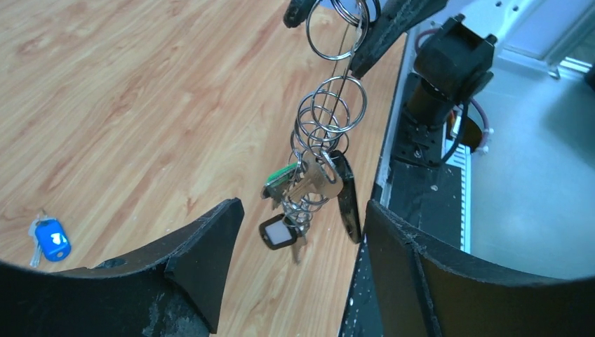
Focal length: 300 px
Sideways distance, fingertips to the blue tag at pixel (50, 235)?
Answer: 25.9 cm left.
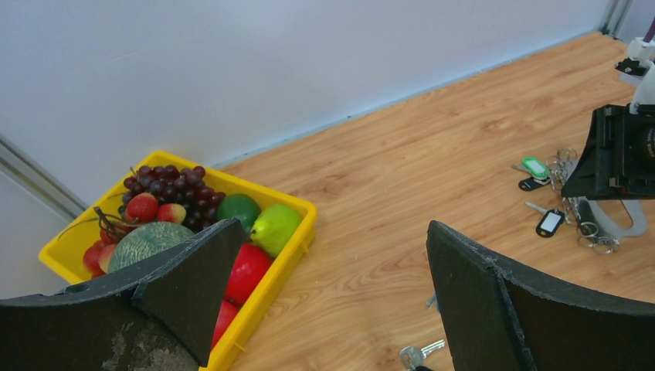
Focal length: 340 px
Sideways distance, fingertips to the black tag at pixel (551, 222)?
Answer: 29.2 cm right.
